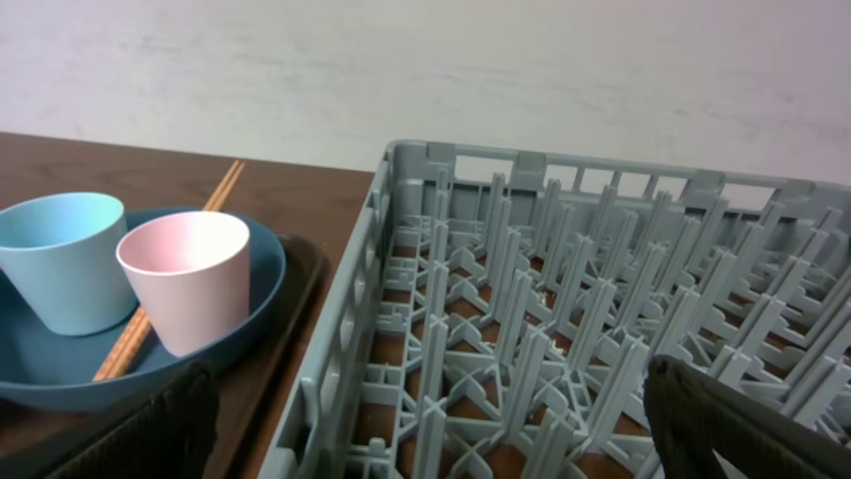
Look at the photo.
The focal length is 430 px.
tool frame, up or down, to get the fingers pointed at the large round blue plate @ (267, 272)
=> down
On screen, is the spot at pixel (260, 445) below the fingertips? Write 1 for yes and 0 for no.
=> 1
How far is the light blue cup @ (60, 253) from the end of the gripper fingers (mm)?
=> 273
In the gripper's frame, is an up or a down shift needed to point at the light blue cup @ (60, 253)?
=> down
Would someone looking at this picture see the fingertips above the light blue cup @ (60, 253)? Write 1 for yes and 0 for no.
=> 0
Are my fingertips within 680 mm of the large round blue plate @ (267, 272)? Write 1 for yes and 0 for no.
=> 1
